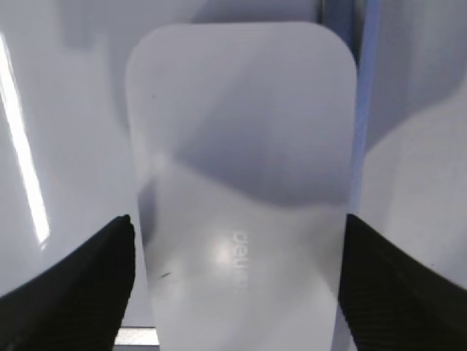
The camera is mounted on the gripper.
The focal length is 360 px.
> What is the up/down distance the TCP must travel in the tool frame to align with the eraser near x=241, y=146?
1. up 35 mm
2. down 35 mm
1
> The gripper needs to line up with the eraser; what side-to-side move does that take in millimetres?
Right 3 mm
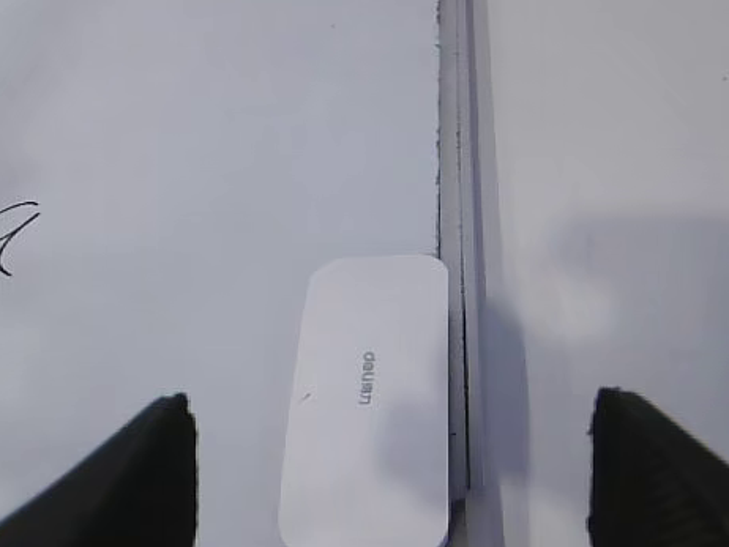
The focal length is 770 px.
> The gripper needs to line up with the white eraser; what side-to-side move does that take in millimetres?
Left 5 mm
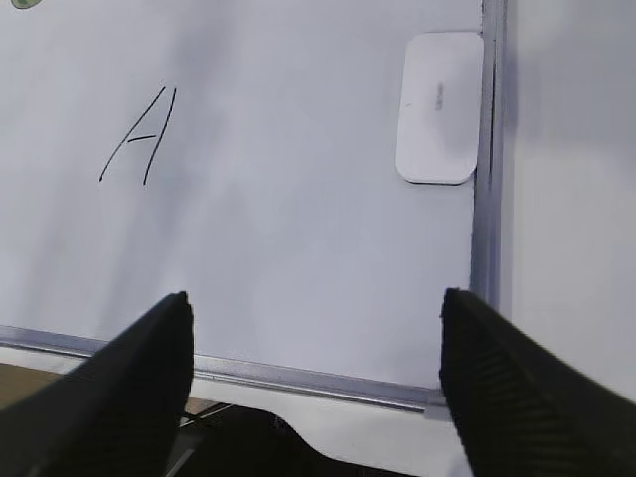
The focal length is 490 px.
> The gripper needs to line up with the eraser near x=439, y=106; what side-to-side move does that take?
1. right 102 mm
2. left 102 mm
1
